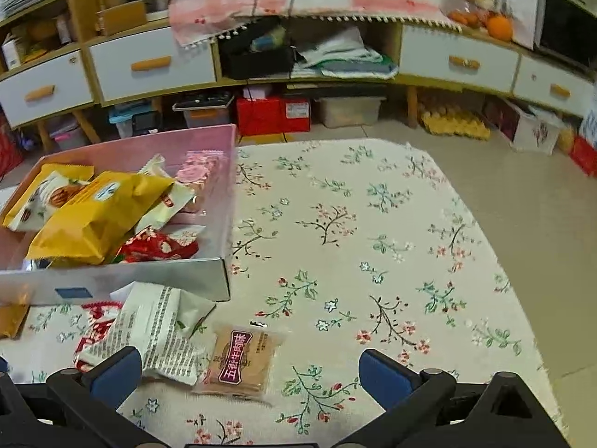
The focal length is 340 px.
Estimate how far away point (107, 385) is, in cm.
9.5
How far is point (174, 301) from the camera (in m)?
0.208
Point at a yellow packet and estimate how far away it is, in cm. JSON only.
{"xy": [86, 229], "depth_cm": 20.8}
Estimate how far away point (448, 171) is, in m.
0.885
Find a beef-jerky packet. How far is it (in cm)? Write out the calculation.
Location: (242, 356)
Opposite edges: (212, 354), (269, 372)
Apparent size = √((269 - 212)² + (372 - 354)²) = 60 px
Real size ≈ 3.6 cm
Depth = focal length · real size / apparent size = 340 · 3.6 / 60 = 20.4 cm
